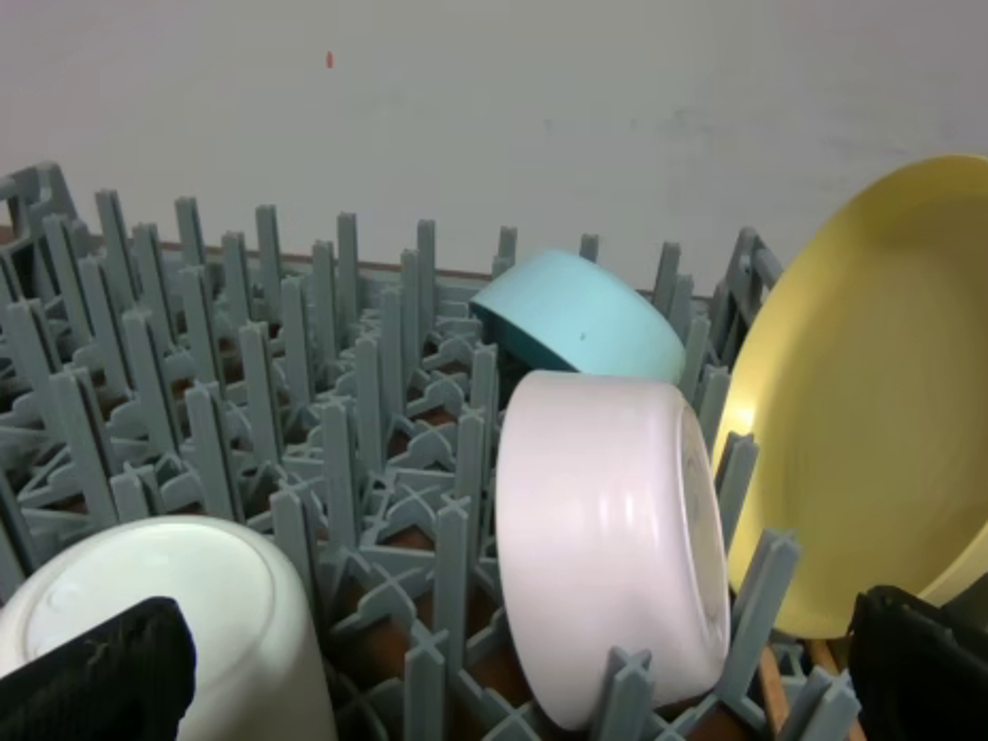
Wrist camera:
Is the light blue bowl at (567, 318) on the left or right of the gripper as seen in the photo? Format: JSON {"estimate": "right"}
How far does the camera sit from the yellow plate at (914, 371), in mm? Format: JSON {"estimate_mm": 259}
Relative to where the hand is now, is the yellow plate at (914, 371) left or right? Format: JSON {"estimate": "right"}
